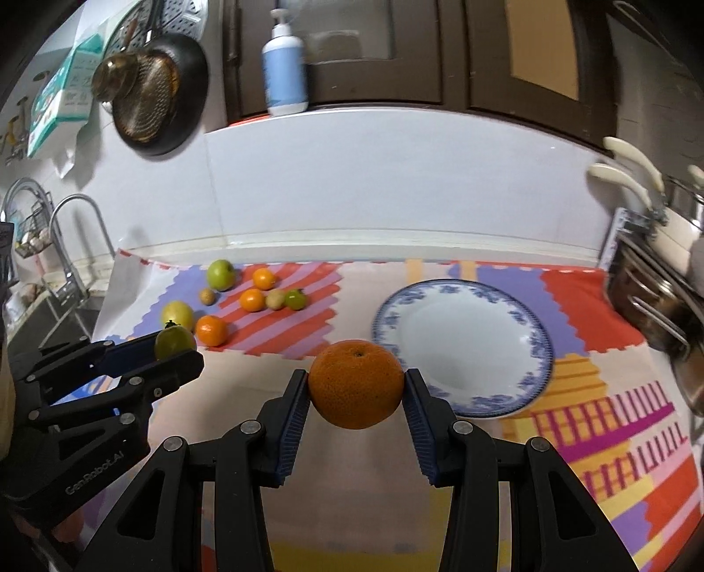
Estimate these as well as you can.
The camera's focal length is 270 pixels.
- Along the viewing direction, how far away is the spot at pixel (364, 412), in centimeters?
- 9.7 cm
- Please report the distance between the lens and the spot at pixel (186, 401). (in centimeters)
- 23.2 cm
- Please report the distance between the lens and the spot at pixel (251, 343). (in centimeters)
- 30.1 cm
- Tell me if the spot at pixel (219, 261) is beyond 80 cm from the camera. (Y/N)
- N
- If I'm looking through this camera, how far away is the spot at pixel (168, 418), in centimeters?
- 21.3 cm
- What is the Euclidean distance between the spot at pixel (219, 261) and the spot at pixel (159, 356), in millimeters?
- 287 mm
